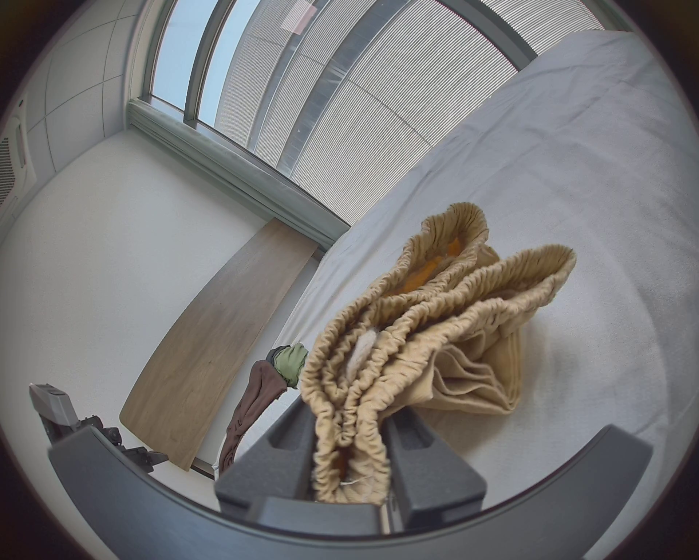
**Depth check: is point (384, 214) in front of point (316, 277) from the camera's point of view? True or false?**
True

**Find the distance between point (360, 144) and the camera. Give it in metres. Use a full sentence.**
The distance between the lens and point (360, 144) is 0.940 m.

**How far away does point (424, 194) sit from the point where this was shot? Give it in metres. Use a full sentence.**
Relative to the camera, point (424, 194) sits at a depth of 0.416 m.

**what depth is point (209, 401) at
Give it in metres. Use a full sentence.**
Point (209, 401) has a depth from the camera of 0.626 m.

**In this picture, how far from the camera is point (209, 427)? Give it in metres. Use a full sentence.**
The z-distance from the camera to point (209, 427) is 0.571 m.

